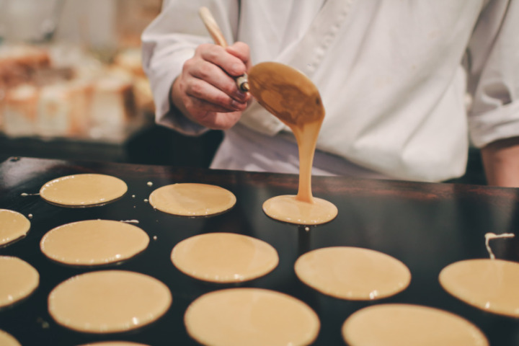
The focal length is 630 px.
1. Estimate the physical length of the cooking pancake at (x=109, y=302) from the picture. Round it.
11 centimetres
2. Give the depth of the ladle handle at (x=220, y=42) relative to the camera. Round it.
72 centimetres
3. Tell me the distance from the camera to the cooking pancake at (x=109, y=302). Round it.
55 centimetres
